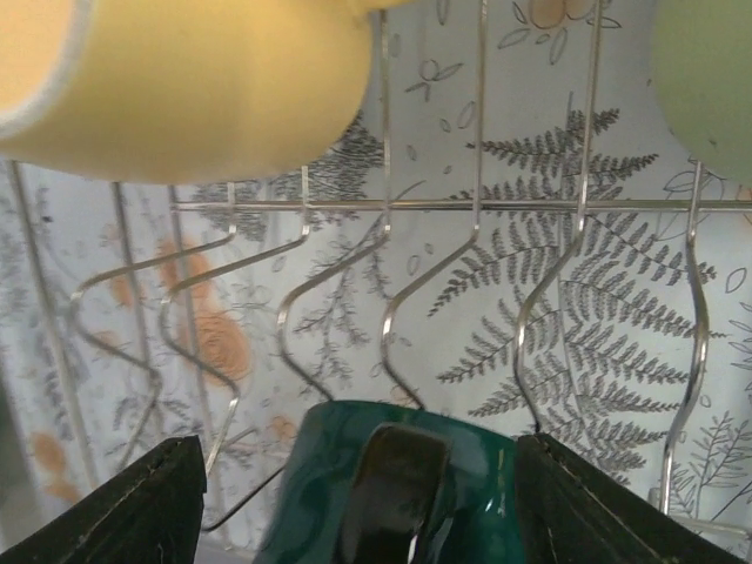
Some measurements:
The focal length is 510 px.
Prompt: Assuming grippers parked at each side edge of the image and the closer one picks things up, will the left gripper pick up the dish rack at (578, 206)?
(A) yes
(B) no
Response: B

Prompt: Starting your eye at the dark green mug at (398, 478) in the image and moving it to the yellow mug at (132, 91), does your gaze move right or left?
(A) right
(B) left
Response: B

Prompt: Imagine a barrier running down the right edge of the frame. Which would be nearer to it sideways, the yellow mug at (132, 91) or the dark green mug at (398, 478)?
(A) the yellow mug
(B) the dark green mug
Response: B

